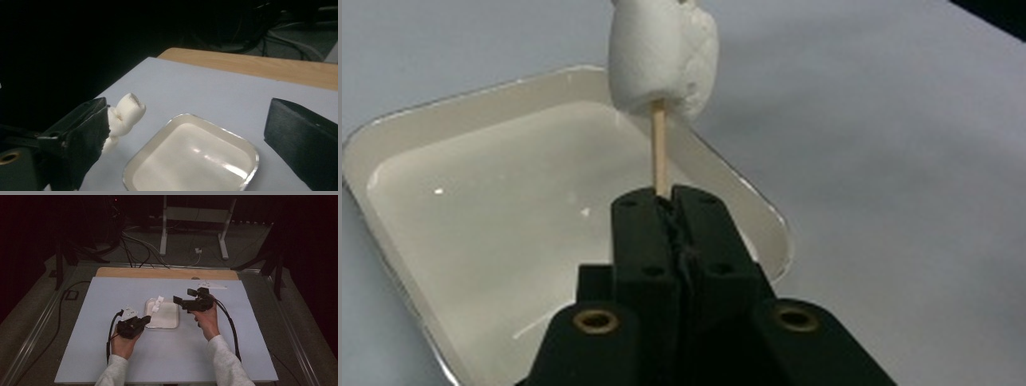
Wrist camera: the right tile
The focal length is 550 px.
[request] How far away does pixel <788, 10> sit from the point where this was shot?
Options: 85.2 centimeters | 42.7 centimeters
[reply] 42.7 centimeters
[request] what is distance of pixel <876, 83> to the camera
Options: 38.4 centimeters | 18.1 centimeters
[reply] 38.4 centimeters
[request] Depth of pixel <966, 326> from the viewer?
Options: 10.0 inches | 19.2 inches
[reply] 10.0 inches
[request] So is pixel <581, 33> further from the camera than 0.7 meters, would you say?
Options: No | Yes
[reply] No
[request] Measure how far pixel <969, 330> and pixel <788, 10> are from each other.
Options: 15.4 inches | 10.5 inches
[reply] 10.5 inches
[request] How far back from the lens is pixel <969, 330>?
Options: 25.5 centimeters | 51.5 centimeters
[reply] 25.5 centimeters
